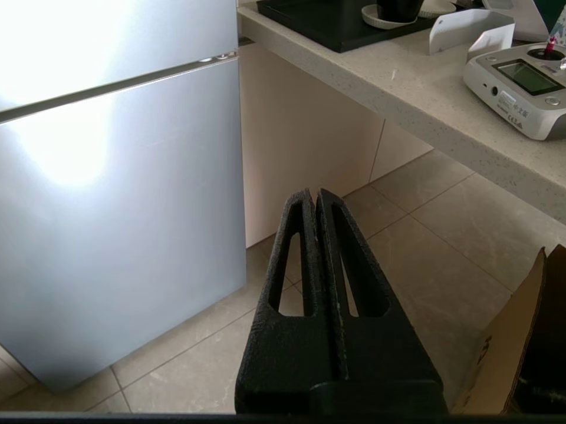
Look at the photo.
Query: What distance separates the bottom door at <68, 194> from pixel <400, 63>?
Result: Just about 61.7 cm.
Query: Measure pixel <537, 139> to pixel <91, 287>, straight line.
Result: It comes to 87.5 cm.
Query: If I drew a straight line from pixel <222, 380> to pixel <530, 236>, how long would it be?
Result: roughly 123.0 cm
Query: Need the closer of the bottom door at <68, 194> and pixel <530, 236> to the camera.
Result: The bottom door at <68, 194> sits closer.
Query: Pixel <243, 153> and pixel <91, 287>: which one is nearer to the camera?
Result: It's pixel <91, 287>.
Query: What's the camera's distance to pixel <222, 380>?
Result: Close to 107.8 cm.
